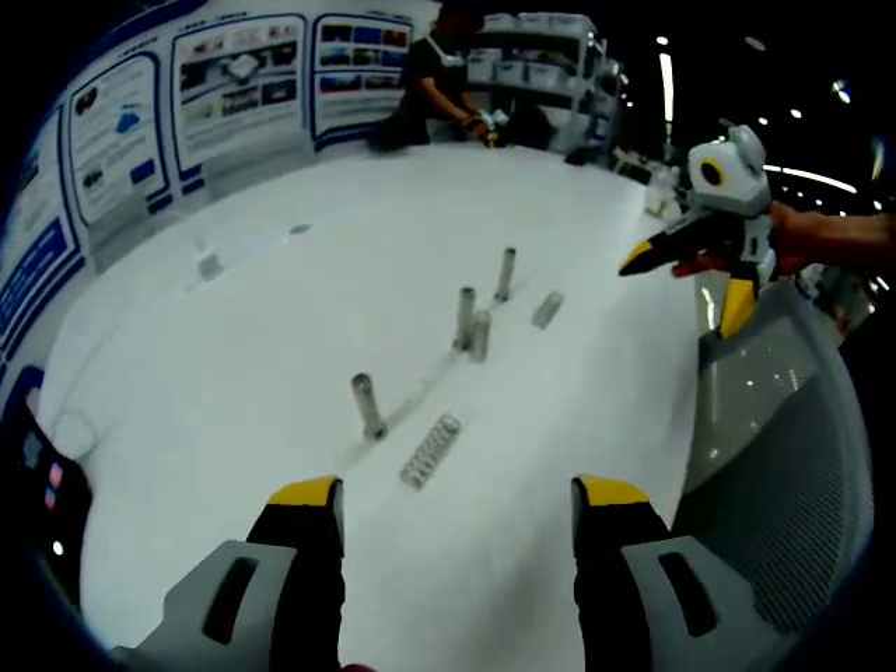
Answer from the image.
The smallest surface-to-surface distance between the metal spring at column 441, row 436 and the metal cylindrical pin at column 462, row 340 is 6.6 centimeters.
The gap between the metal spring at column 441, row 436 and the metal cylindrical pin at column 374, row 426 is 2.4 centimeters.
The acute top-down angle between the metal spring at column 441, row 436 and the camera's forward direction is 28°.
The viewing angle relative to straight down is 46°.
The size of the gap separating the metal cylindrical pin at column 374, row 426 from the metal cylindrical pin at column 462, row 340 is 9.3 centimeters.
